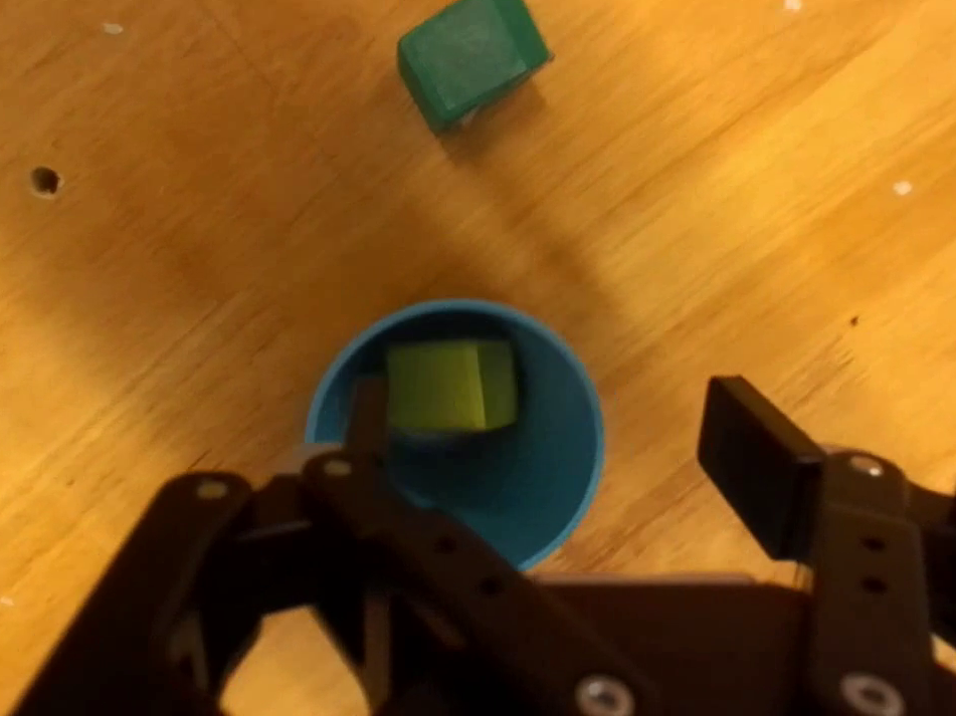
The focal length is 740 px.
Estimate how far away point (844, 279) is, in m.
0.261
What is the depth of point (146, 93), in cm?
24.3
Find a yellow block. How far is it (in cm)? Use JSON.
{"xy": [436, 387], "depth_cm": 22.1}
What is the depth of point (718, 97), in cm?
24.9
